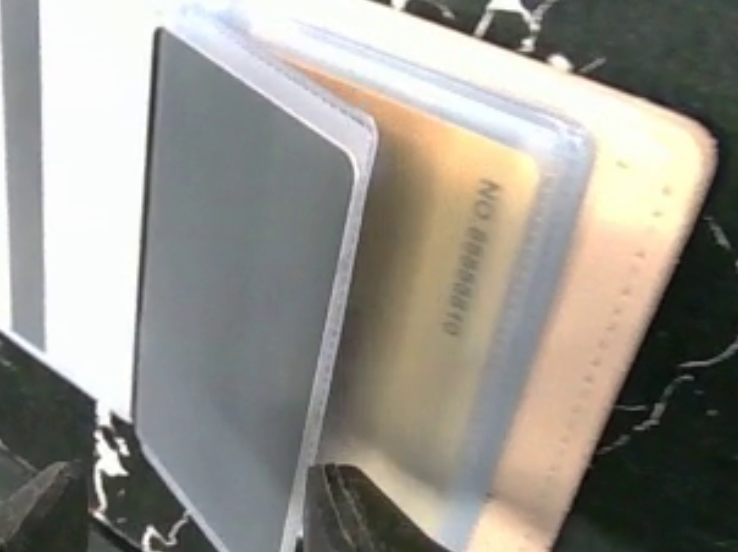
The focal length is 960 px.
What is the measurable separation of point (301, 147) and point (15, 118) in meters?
0.080

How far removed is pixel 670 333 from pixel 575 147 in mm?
30

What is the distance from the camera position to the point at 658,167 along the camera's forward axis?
0.127m

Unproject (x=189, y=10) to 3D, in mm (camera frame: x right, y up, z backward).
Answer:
(-30, 43, -159)

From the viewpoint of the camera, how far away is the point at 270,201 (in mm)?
150

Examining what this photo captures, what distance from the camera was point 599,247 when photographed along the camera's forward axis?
0.440 ft

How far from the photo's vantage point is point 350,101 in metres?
0.146

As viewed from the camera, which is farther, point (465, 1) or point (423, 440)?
point (423, 440)

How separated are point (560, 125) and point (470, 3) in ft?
0.073

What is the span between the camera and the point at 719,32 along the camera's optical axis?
0.123 metres

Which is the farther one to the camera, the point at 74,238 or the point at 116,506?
the point at 116,506

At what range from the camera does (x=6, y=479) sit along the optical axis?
0.894 feet

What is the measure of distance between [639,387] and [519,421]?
0.060 ft

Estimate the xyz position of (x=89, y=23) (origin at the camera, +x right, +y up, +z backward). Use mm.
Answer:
(-50, 45, -172)

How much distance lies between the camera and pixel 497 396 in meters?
0.150

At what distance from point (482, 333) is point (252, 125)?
0.155 ft

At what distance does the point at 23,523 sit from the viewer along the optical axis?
104 millimetres

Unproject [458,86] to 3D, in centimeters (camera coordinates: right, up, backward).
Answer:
(1.2, 2.6, -13.8)

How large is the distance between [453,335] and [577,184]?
0.031 metres

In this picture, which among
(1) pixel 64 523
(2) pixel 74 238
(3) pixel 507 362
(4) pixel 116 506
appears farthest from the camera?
(4) pixel 116 506

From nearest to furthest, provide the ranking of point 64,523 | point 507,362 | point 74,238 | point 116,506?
1. point 64,523
2. point 507,362
3. point 74,238
4. point 116,506

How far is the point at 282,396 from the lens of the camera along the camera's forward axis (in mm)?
160
